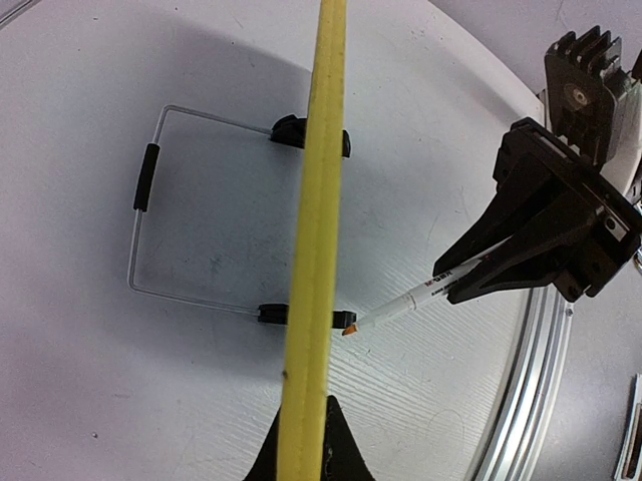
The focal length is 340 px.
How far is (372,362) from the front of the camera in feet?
0.879

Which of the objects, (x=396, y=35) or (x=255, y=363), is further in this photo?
(x=396, y=35)

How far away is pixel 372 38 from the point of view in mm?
402

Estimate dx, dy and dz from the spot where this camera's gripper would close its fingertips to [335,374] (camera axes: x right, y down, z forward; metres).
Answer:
(0.018, 0.059, 0.160)

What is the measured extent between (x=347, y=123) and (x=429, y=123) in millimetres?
119

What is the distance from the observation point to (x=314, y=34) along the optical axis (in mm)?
364

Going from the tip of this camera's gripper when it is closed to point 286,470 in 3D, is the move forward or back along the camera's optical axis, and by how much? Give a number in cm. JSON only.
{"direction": "back", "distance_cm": 4.1}

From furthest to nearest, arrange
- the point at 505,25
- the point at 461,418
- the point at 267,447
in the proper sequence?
the point at 505,25, the point at 461,418, the point at 267,447

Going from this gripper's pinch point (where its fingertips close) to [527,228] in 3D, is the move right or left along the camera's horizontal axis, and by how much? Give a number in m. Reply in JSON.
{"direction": "right", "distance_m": 0.101}

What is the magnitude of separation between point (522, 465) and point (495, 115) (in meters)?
0.481

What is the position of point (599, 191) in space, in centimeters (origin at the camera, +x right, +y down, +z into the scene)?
(15.0, -2.2, 13.4)

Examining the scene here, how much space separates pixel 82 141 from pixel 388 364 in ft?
1.056

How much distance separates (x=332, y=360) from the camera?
25.7cm

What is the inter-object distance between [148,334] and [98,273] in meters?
0.058

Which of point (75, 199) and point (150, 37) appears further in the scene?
point (150, 37)

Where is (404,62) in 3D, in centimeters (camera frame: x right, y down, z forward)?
(12.4, -23.1, 40.8)

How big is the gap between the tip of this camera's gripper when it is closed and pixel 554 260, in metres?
0.155

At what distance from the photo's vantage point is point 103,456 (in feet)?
0.576

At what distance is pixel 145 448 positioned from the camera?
18.9cm

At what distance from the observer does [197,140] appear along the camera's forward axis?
10.71 inches

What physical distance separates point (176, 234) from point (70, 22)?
28.6 cm

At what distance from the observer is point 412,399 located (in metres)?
0.270

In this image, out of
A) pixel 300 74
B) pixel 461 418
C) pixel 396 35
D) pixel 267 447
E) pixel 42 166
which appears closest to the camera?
pixel 267 447

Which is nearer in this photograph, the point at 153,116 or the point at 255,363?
the point at 255,363

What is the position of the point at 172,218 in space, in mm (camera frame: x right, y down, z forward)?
(-107, -12, 246)

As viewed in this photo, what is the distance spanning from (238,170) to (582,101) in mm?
245

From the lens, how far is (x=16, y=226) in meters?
0.197
